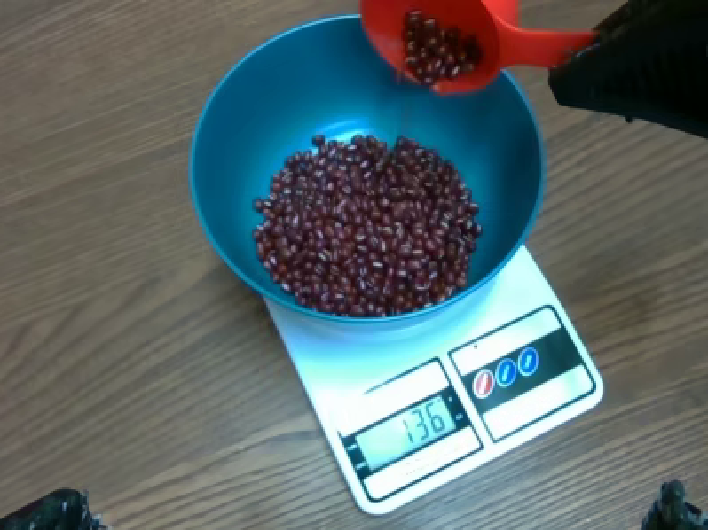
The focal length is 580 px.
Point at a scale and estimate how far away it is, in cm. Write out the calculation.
Position in the image: (437, 389)
Edges: (316, 413), (554, 294)
Apparent size = √((554 - 316)² + (413 - 294)²) = 266 px
True size ≈ 15.3 cm
Distance = focal length × true size / apparent size = 580 × 15.3 / 266 = 33.4 cm
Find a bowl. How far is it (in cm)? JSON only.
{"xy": [311, 85], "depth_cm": 32.3}
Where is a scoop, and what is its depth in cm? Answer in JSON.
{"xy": [527, 43], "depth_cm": 21.8}
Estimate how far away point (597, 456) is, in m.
0.326
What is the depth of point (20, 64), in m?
0.423
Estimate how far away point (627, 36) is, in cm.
19.3
